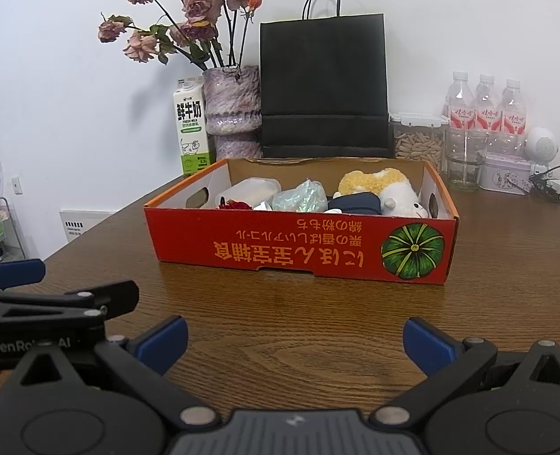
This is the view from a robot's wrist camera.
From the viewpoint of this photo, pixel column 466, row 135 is 556 mm away.
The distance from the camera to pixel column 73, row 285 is 351 mm.
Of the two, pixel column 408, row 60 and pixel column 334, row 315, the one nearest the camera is pixel column 334, row 315.
